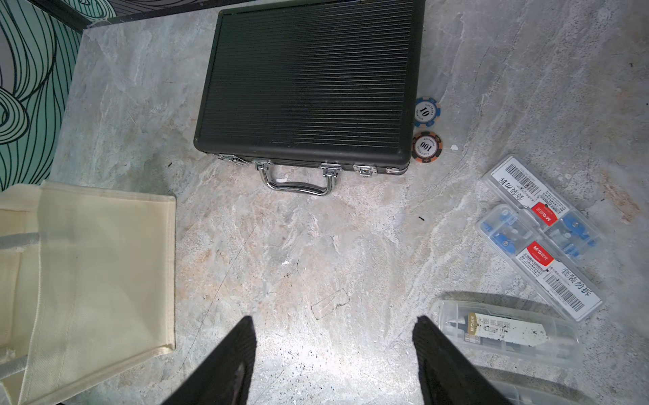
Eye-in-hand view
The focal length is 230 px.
how far the spot at pixel <575, 158> from the spot at pixel <316, 239>
A) 3 inches
B) 28 inches
C) 13 inches
D) 6 inches
-> C)
What is the distance between the spot at pixel <245, 178> and the compass set case at <506, 329>, measured point to point?
A) 7 inches
B) 33 inches
C) 16 inches
D) 68 inches
-> C)
Tell me the distance between the spot at pixel <531, 24> and the spot at pixel <390, 148>.
A) 21 inches
B) 43 inches
C) 10 inches
D) 5 inches
-> C)
what is distance between the spot at pixel <169, 297> and the spot at pixel <144, 72>
A) 11 inches
B) 17 inches
-> B)
